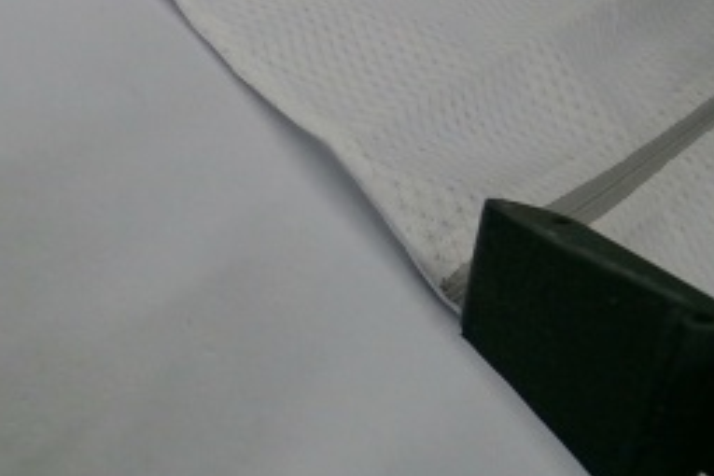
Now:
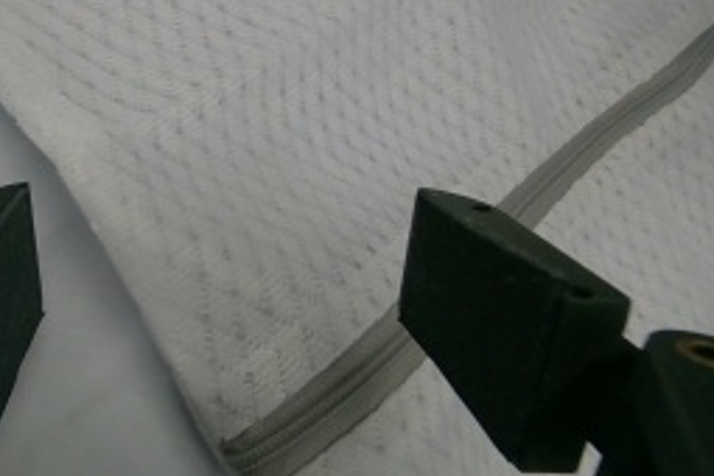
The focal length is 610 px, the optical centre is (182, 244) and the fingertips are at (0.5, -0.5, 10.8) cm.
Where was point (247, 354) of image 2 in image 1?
[451, 231]
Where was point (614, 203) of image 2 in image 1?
[707, 173]
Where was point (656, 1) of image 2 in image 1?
out of view
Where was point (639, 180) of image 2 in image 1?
out of view
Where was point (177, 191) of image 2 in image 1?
[392, 160]
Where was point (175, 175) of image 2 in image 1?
[389, 152]
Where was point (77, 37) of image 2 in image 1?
[319, 91]
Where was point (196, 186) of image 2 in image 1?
[402, 157]
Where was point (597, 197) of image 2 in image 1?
[690, 170]
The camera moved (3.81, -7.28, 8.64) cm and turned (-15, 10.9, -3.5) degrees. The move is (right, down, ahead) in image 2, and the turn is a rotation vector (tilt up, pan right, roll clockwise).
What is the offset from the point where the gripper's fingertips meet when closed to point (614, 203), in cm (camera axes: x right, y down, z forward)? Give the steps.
Same point in image 1: (707, 173)
Lens distortion: small
Corrected for the turn = (707, 173) rotated by (15, -10.9, 3.5) degrees = (561, 50)
Parallax in y = 50 − 203 = -153 px
Pixels from centre = 50 − 244 = -194 px
Depth = (focal length × move down − pixels from centre × move ahead) ÷ parallax = (610 × (-7.28) − (-194) × 8.64) ÷ (-153) = (-4440.8 − (-1676.16)) ÷ (-153) = -2764.64 ÷ (-153) = 18.1 cm
Right of the camera ≈ 13.0 cm
Down from the camera ≈ -1.2 cm
Offset = (right, down, depth) − fingertips = (13.0, -1.2, 18.1) − (0.5, -0.5, 10.8) = (12.5, -0.7, 7.3) cm
If I closed now, would that point be between the fingertips? no
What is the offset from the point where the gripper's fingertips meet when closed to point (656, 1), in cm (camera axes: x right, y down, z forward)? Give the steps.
Same point in image 1: out of view, so can't triangulate
Depth by eye ≈ 22.2 cm
Right of the camera ≈ 17.5 cm
Down from the camera ≈ -9.0 cm
Offset = (right, down, depth) − fingertips = (17.5, -9.0, 22.2) − (0.5, -0.5, 10.8) = (17.0, -8.5, 11.4) cm
If I closed now, would that point be between the fingertips? no
